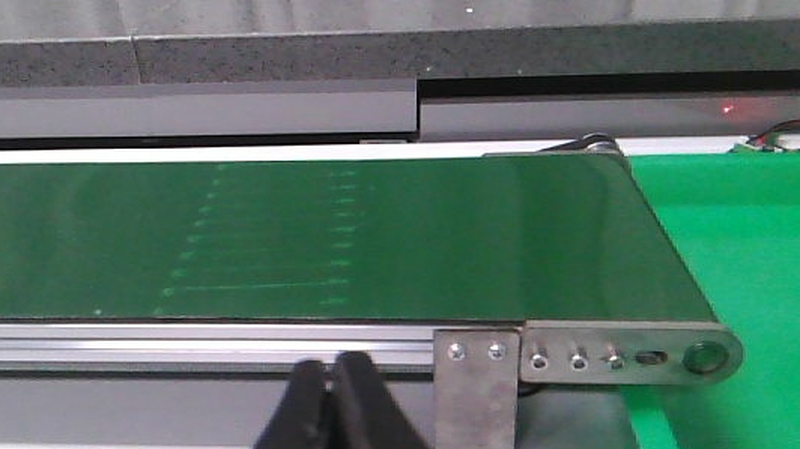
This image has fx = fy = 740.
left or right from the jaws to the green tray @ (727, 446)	right
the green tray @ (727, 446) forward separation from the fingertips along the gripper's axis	16 cm
